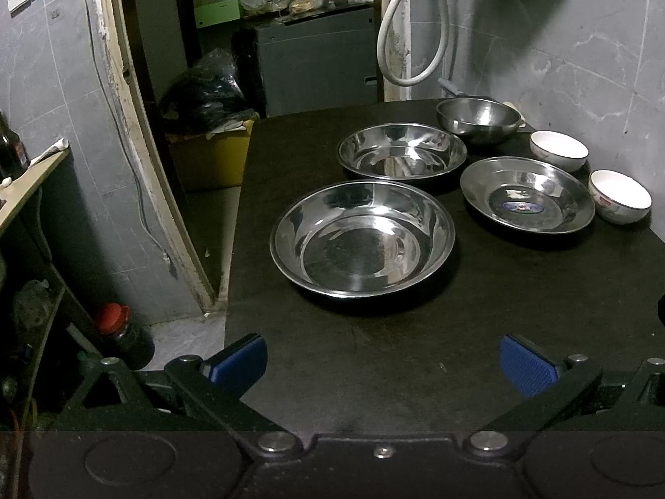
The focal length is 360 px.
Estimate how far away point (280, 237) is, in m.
0.327
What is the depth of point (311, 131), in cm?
58.5
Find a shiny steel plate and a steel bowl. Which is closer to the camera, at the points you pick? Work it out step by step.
Shiny steel plate: pixel (385, 151), depth ≈ 49.7 cm
Steel bowl: pixel (354, 238), depth ≈ 35.5 cm
Depths: 35.5 < 49.7
Closer to the camera: steel bowl
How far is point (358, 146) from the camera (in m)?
0.492
